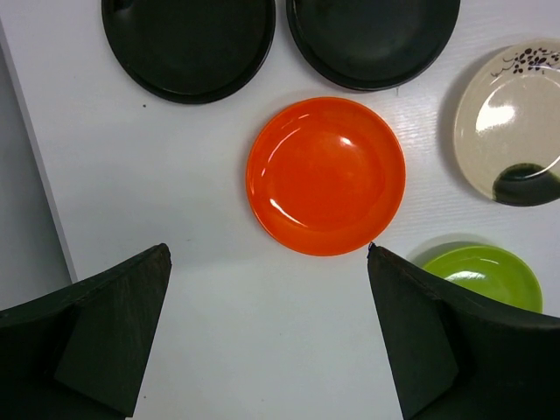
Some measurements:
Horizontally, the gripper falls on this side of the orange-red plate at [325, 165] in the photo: left
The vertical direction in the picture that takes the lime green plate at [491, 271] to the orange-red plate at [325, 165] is up.
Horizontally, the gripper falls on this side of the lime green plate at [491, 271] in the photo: left
